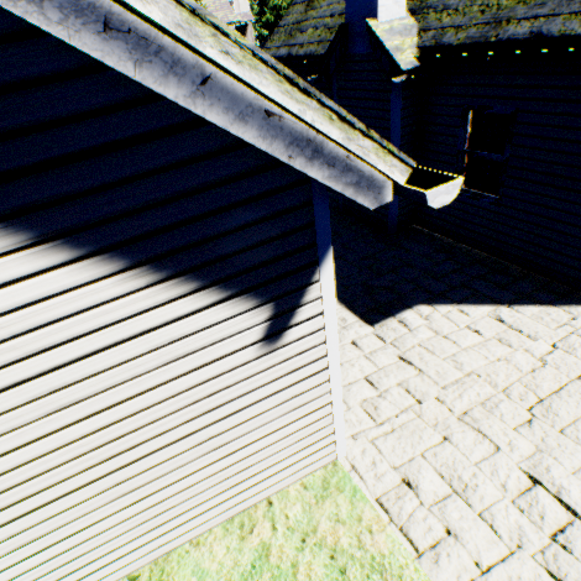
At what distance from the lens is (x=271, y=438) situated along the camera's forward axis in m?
3.90

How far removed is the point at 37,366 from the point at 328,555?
10.6ft

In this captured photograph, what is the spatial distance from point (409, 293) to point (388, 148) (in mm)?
5286

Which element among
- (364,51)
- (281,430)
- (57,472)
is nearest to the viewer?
(57,472)

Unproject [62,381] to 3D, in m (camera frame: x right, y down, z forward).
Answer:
(-1.57, 0.63, 2.54)

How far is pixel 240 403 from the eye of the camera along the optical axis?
348 cm

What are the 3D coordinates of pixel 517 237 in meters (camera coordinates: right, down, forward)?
(3.90, -0.88, 7.40)

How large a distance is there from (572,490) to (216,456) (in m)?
3.59

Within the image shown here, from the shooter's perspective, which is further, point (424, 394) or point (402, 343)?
point (402, 343)

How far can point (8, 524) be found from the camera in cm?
280

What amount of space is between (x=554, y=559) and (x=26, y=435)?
4570 millimetres

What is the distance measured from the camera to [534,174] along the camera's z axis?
677 cm

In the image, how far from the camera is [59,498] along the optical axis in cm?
294

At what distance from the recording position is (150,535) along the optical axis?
366 cm

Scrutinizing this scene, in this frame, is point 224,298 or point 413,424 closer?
point 224,298

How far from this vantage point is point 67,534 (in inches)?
123

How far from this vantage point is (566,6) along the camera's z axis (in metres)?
5.77

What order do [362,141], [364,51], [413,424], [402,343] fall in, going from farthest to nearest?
[364,51] → [402,343] → [413,424] → [362,141]

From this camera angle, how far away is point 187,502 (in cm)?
371

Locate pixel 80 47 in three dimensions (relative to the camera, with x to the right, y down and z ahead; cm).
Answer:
(-80, -92, 150)

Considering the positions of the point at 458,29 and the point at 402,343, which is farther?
the point at 458,29

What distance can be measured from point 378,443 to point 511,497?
137cm

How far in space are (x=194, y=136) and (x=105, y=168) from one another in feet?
1.79
